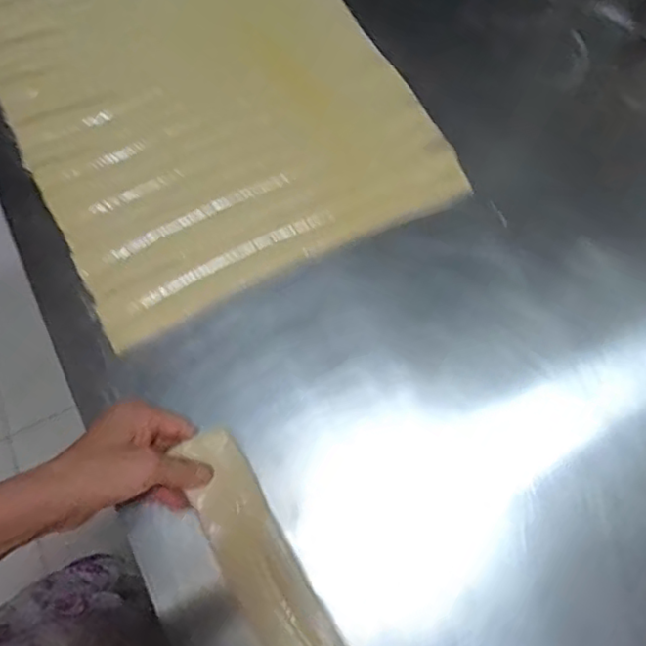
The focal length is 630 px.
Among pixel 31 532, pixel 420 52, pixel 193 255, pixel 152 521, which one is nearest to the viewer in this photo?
pixel 31 532

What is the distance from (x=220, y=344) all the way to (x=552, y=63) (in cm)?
44.6

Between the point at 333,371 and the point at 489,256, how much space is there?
16.9 cm

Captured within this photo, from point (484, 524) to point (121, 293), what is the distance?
363 millimetres

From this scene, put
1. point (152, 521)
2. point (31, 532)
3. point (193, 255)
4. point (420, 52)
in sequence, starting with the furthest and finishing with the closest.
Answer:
point (420, 52)
point (193, 255)
point (152, 521)
point (31, 532)

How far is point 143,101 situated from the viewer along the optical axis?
0.62m

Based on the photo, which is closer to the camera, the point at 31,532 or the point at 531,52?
the point at 31,532

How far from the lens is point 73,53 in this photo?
64.1cm

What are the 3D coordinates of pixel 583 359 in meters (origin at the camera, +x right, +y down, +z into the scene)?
(0.217, 0.029, 0.536)

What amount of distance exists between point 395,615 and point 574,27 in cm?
58.9

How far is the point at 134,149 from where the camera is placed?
0.60 metres

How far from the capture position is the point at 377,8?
661 millimetres

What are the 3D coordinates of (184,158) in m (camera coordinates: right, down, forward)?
(-0.134, -0.159, 0.601)

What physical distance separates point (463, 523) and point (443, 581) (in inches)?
1.89

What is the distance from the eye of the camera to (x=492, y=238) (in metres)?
0.57

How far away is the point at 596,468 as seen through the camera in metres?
0.52

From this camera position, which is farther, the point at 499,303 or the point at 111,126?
the point at 111,126

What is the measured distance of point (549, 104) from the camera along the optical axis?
0.65 m

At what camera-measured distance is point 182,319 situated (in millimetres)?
557

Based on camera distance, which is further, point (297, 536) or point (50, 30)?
point (50, 30)

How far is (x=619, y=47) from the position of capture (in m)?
0.65

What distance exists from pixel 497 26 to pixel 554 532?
19.22 inches

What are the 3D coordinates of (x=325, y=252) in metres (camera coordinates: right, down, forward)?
(0.002, -0.065, 0.575)
